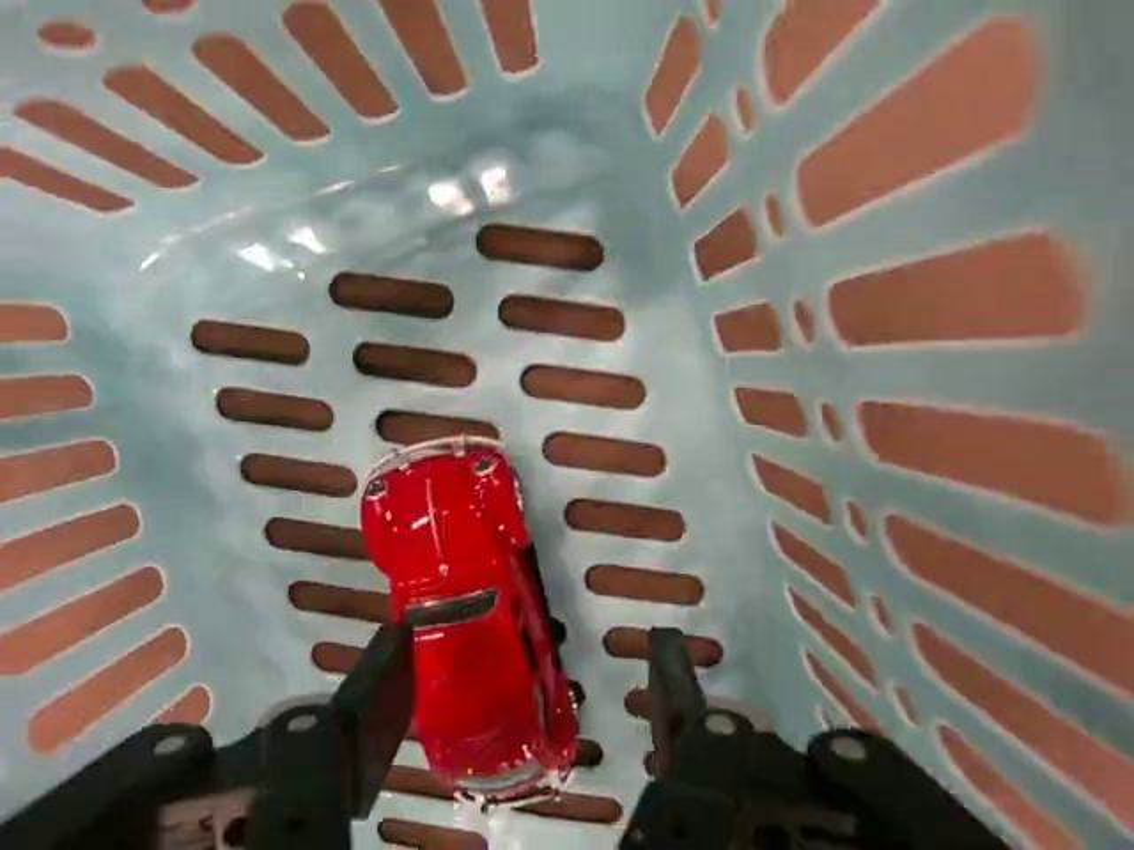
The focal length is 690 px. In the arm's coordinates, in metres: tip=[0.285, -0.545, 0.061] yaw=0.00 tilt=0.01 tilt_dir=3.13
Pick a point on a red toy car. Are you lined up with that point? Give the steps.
Red toy car: pixel (465, 622)
Spot straight below the gripper: (544, 597)
Offset right in the image ≈ -0.020 m
Offset up in the image ≈ -0.001 m
Image right, in the arm's axes = (cos(yaw), sin(yaw)) = (cos(0.00), sin(0.00)) = (1.000, 0.000)
Image up, in the arm's axes = (-sin(yaw), cos(yaw)) = (0.000, 1.000)
Move = offset right * image right + offset up * image up = -0.020 * (1.000, 0.000) + (-0.001) * (0.000, 1.000) = (-0.020, -0.001) m
Goal = tip + move = (0.285, -0.545) + (-0.020, -0.001) = (0.265, -0.546) m
Length of the move = sqrt((-0.020)^2 + (-0.001)^2) = 0.02002 m
Lined up (within 0.02 m)? 0.02002 >= 0.02, so no
